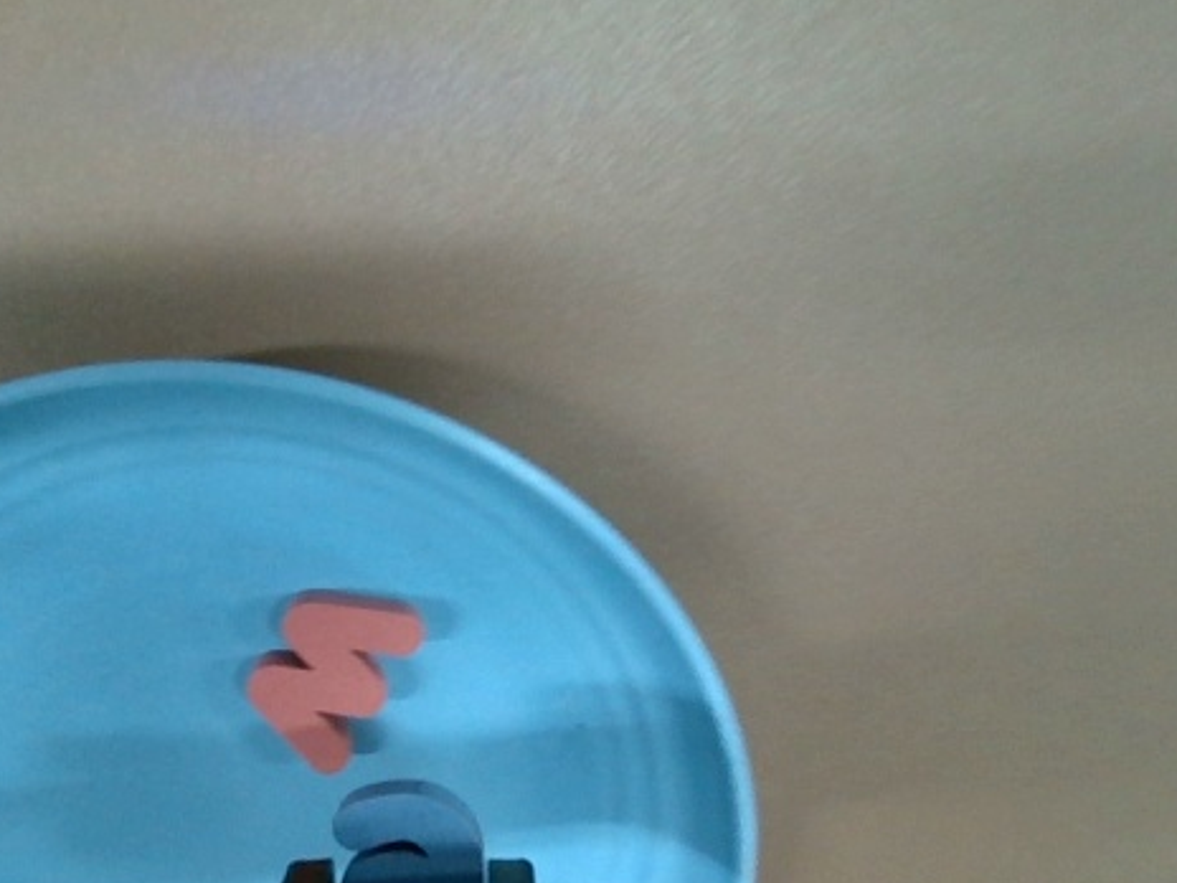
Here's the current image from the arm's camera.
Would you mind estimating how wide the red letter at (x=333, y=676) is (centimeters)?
2.2 cm.
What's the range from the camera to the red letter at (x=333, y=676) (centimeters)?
17.7 cm.
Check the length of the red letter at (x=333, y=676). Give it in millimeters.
31 mm.
